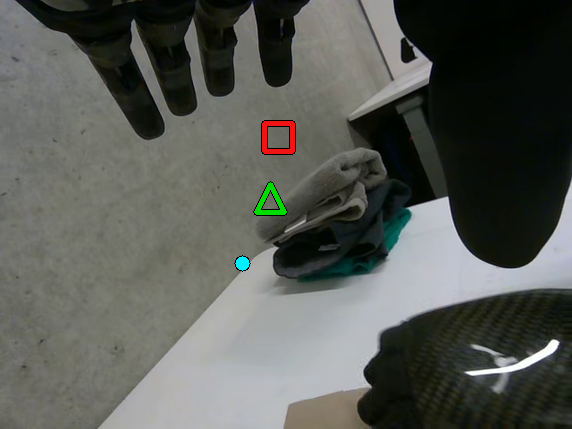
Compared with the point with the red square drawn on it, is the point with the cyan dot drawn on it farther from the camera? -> No
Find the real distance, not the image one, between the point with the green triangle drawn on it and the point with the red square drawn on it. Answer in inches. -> 9.6 in
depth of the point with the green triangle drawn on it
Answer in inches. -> 42.5 in
